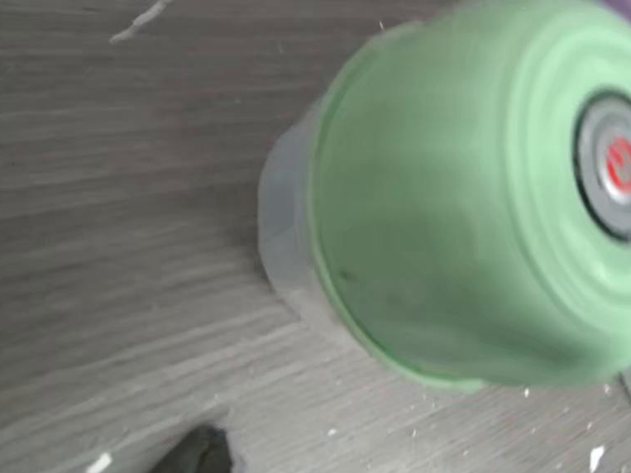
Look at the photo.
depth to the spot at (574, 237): 3 inches
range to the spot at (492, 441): 9 inches
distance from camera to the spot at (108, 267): 7 inches
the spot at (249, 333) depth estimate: 7 inches
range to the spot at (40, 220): 6 inches
